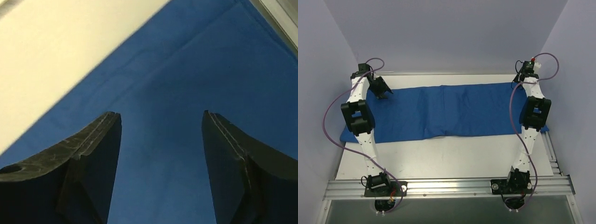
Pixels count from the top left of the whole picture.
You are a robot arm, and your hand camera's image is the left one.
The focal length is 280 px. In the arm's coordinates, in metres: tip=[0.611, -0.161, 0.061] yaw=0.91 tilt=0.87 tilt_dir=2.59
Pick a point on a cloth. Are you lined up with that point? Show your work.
Cloth: pixel (221, 72)
Going straight down, the gripper lands at: (165, 106)
Gap right in the image ≈ 0.038 m
Gap up in the image ≈ 0.023 m
Image right, in the arm's axes = (cos(yaw), sin(yaw)) = (cos(0.91), sin(0.91)) = (0.614, 0.790)
Image up, in the arm's axes = (-sin(yaw), cos(yaw)) = (-0.790, 0.614)
Move = gap right * image right + gap up * image up = 0.038 * (0.614, 0.790) + 0.023 * (-0.790, 0.614) = (0.005, 0.044) m
New position = tip + move = (0.611, -0.161) + (0.005, 0.044) = (0.616, -0.117) m
Length of the move = sqrt(0.005^2 + 0.044^2) = 0.044 m
Lined up (within 0.02 m)? 0.044 >= 0.02, so no
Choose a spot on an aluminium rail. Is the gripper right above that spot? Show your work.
Aluminium rail: pixel (292, 30)
Going straight down, the gripper lands at: (165, 106)
Gap right in the image ≈ 0.087 m
Gap up in the image ≈ 0.053 m
Image right, in the arm's axes = (cos(yaw), sin(yaw)) = (cos(0.91), sin(0.91)) = (0.614, 0.790)
Image up, in the arm's axes = (-sin(yaw), cos(yaw)) = (-0.790, 0.614)
Move = gap right * image right + gap up * image up = 0.087 * (0.614, 0.790) + 0.053 * (-0.790, 0.614) = (0.012, 0.101) m
New position = tip + move = (0.611, -0.161) + (0.012, 0.101) = (0.623, -0.060) m
Length of the move = sqrt(0.012^2 + 0.101^2) = 0.102 m
Lined up (within 0.02 m)? 0.102 >= 0.02, so no
